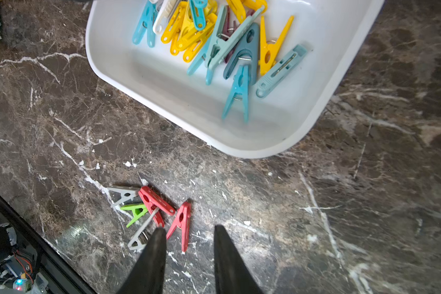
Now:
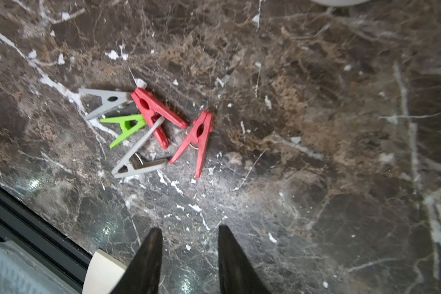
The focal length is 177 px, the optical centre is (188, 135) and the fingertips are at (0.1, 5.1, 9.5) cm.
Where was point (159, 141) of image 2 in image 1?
[156, 224]
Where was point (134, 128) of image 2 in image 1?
[141, 213]
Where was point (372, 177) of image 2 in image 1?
[306, 253]
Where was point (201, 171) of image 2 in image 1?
[187, 245]
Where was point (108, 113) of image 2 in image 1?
[125, 202]
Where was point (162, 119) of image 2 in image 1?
[158, 208]
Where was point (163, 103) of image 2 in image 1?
[159, 195]
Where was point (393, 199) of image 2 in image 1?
[326, 272]
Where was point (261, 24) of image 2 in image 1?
[212, 146]
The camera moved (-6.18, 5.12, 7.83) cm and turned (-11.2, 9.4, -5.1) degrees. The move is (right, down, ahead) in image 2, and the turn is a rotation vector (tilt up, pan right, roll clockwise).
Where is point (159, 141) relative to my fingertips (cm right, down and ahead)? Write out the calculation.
Same point in image 1: (156, 224)
Lens distortion: small, but non-square pixels can throw off triangulation
Depth by eye ≈ 15.9 cm
Right of the camera = (x − centre x) × depth ÷ focal length = (159 − 188) × 15.9 ÷ 177 = -2.6 cm
Down from the camera = (y − centre y) × depth ÷ focal length = (141 − 135) × 15.9 ÷ 177 = 0.5 cm
From the fingertips = (right, down, depth) − fingertips = (-2.6, 0.5, 15.9) − (0.1, 5.1, 9.5) = (-2.7, -4.6, 6.4) cm
Is that point where the fingertips would close? no
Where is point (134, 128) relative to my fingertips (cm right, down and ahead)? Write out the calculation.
Same point in image 1: (141, 213)
Lens distortion: small, but non-square pixels can throw off triangulation
Depth by eye ≈ 16.7 cm
Right of the camera = (x − centre x) × depth ÷ focal length = (134 − 188) × 16.7 ÷ 177 = -5.1 cm
Down from the camera = (y − centre y) × depth ÷ focal length = (128 − 135) × 16.7 ÷ 177 = -0.7 cm
From the fingertips = (right, down, depth) − fingertips = (-5.1, -0.7, 16.7) − (0.1, 5.1, 9.5) = (-5.2, -5.8, 7.2) cm
Is that point where the fingertips would close? no
